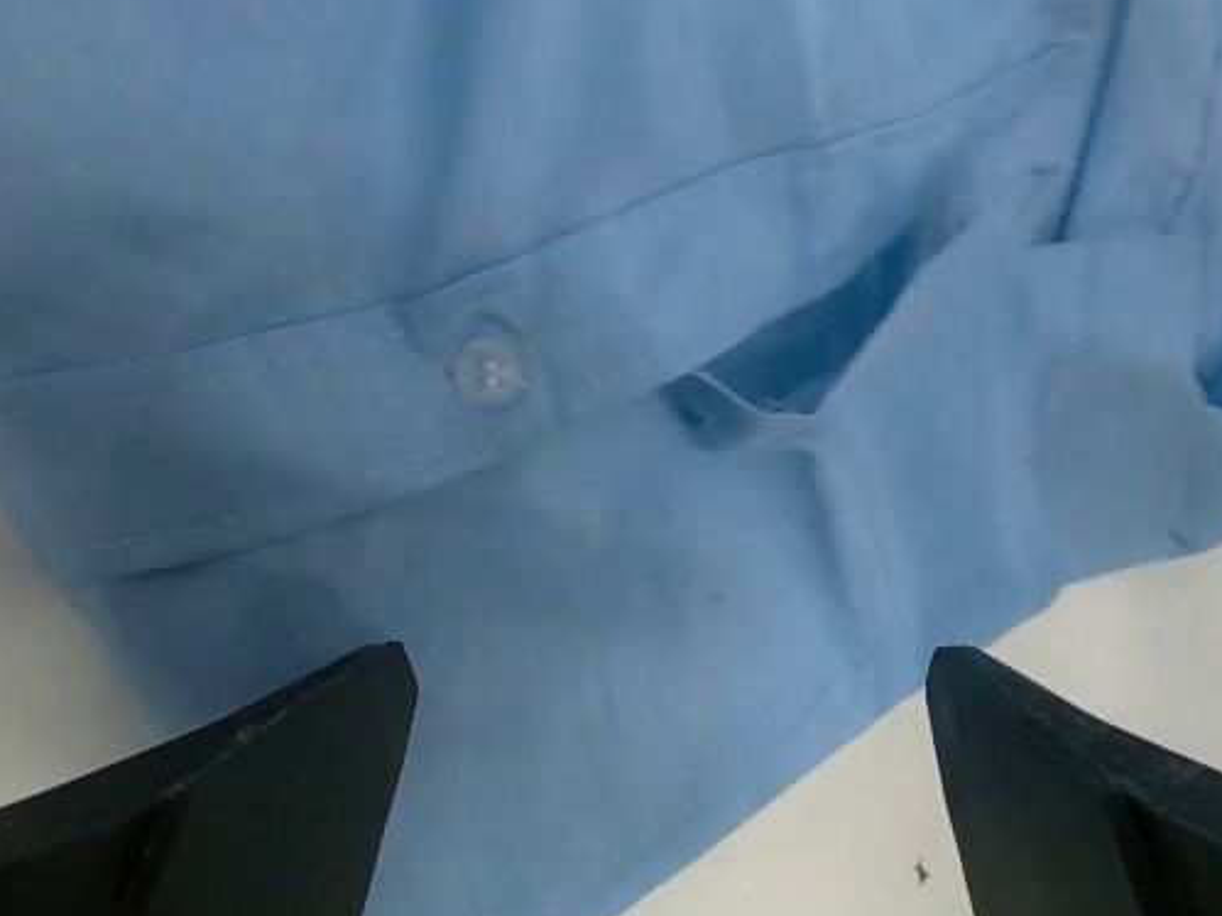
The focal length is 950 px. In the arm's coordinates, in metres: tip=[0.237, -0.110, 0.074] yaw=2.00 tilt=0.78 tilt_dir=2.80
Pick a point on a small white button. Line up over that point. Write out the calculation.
Small white button: at (483, 366)
Where the gripper would land: (574, 594)
Error right in the picture ≈ -0.016 m
Error up in the picture ≈ 0.044 m
Picture right, in the arm's axes = (cos(yaw), sin(yaw)) = (cos(2.00), sin(2.00)) = (-0.416, 0.909)
Picture up, in the arm's axes = (-sin(yaw), cos(yaw)) = (-0.909, -0.416)
Move = error right × picture right + error up × picture up = -0.016 × (-0.416, 0.909) + 0.044 × (-0.909, -0.416) = (-0.033, -0.033) m
Target = tip + move = (0.237, -0.110) + (-0.033, -0.033) = (0.204, -0.143) m
Distance to move = √((-0.033)² + (-0.033)²) = 0.047 m
Already lined up (within 0.02 m)? 0.047 ≥ 0.02, so no
